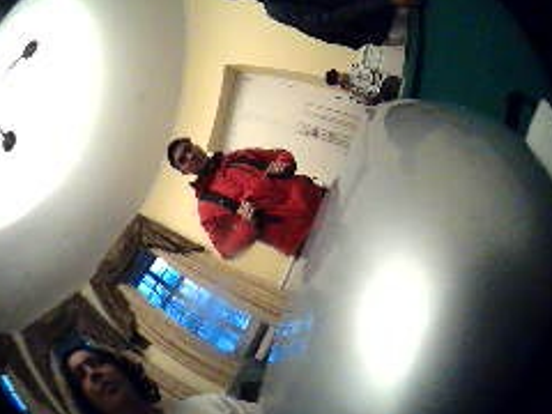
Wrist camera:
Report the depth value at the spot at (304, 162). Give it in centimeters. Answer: Maybe 235.0 cm.
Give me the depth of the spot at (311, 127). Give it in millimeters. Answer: About 2262 mm from the camera.
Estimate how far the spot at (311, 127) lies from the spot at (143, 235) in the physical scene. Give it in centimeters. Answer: About 299.4 cm apart.
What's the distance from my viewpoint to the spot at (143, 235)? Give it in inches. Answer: Depth: 92.8 in.
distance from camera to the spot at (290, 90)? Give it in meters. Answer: The depth is 2.241 m.
